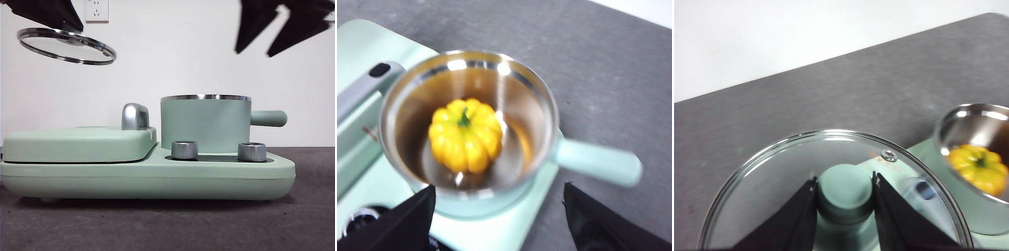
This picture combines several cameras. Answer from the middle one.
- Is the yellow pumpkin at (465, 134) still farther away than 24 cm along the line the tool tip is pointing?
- no
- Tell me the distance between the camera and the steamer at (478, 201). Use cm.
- 18.9 cm
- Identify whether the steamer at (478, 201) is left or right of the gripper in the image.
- left
